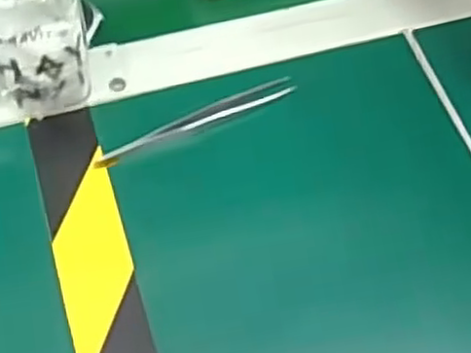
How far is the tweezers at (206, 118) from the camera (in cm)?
41.7
